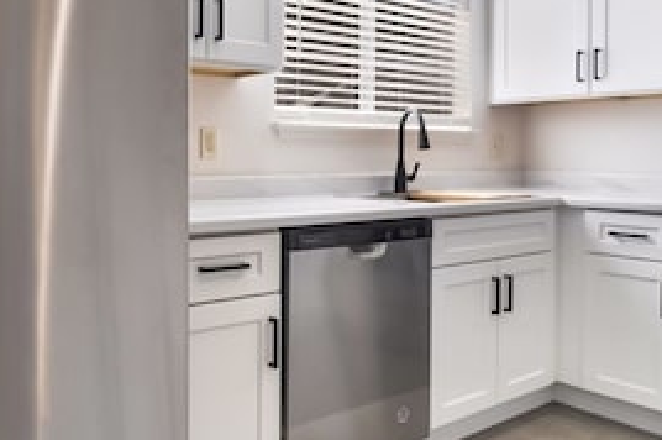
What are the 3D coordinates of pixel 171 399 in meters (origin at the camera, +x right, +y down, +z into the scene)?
(-0.38, 0.41, 1.68)

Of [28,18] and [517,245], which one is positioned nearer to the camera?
[28,18]

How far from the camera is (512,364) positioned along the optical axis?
115 inches

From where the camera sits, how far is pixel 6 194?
137cm

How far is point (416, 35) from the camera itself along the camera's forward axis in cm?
336

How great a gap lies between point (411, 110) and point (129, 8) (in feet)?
6.43

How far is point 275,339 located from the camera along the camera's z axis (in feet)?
6.98

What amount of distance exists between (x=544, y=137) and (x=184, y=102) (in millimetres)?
2654

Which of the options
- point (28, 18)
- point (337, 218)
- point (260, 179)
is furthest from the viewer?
point (260, 179)

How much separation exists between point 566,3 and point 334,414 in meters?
2.21

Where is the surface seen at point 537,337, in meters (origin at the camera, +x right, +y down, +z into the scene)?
(0.88, 0.49, 3.02)

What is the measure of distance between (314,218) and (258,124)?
799mm

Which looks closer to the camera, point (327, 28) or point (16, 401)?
point (16, 401)

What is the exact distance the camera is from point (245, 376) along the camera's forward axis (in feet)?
6.82

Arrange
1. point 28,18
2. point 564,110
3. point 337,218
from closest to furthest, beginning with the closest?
1. point 28,18
2. point 337,218
3. point 564,110

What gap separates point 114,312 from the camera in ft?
5.10

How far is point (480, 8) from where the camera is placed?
3598mm

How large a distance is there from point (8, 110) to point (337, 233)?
1.13 meters

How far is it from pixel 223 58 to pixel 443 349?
1.33m

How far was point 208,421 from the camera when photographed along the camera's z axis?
6.61 feet

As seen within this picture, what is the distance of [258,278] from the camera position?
6.79ft

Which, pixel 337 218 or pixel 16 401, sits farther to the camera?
pixel 337 218

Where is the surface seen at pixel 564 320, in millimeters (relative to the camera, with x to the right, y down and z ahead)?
(1029, 429, 3097)
